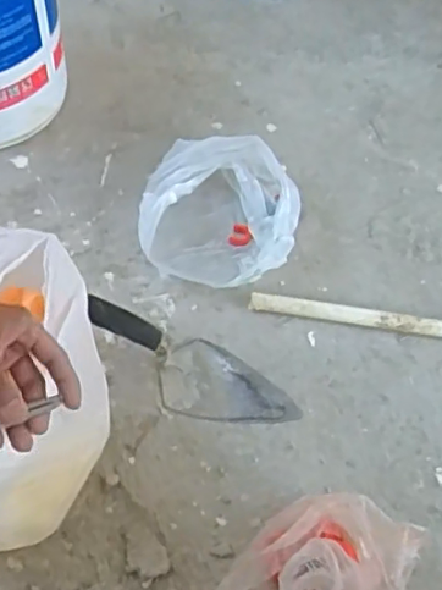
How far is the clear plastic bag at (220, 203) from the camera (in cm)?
88.9
